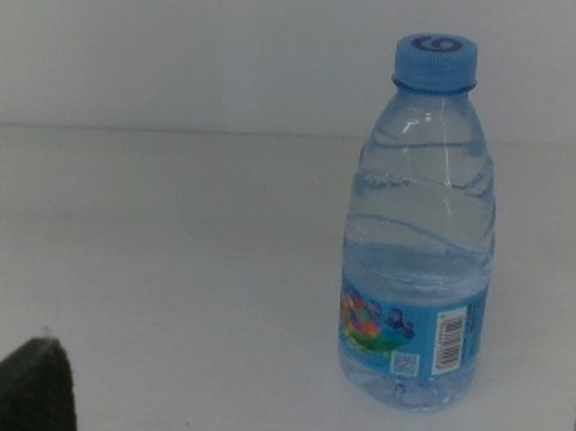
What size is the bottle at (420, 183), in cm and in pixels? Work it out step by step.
Physical size: about 16.8 cm
Opposite edges: (410, 410), (427, 36)
Size in pixels = sqrt((427 - 410)^2 + (410 - 36)^2) = 374 px
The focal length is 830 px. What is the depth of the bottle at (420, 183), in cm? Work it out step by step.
Distance from the camera = focal length * physical size / size in pixels = 830 * 16.8 / 374 = 37.3 cm
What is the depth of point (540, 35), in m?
0.605
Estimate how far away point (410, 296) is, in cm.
34.9
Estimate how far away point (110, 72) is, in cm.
64.1
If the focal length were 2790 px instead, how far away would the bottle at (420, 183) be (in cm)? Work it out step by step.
Distance from the camera = focal length * physical size / size in pixels = 2790 * 16.8 / 374 = 125.3 cm
